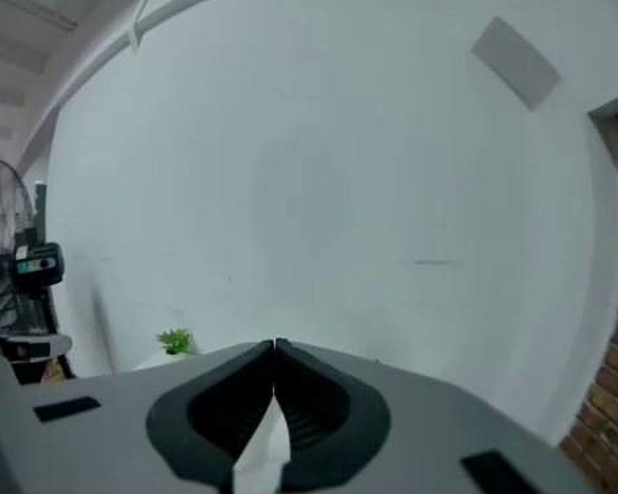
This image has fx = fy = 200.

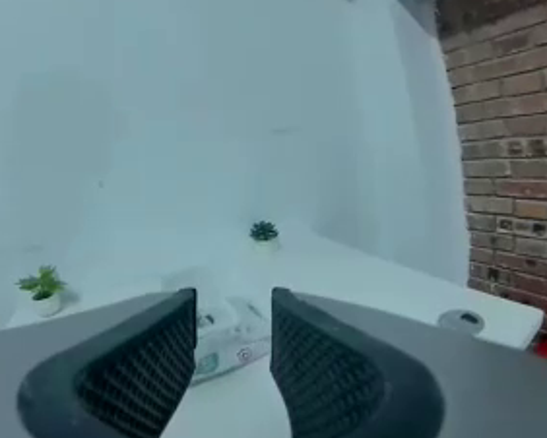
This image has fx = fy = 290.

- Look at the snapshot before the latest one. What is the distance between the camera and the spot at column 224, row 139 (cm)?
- 42.2 centimeters, roughly.
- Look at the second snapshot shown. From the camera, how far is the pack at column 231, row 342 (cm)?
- Maybe 39.0 centimeters.
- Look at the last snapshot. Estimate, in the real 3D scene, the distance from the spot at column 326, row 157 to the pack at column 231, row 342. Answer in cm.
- My estimate is 58.6 centimeters.
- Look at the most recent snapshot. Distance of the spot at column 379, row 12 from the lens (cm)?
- I'd say 70.3 centimeters.
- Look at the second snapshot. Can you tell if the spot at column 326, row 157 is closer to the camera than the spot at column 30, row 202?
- no
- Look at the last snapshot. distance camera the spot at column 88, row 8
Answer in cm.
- That's 46.7 centimeters.
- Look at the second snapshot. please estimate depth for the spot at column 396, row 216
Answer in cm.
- The spot at column 396, row 216 sits about 89.7 centimeters away.
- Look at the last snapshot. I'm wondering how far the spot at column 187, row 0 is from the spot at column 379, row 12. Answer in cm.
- ~55.8 centimeters
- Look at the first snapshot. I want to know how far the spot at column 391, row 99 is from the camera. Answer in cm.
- About 36.9 centimeters from the camera.
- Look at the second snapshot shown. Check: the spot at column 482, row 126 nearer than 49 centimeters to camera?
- no
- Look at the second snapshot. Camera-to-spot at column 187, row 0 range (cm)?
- The camera is 56.4 centimeters from the spot at column 187, row 0.
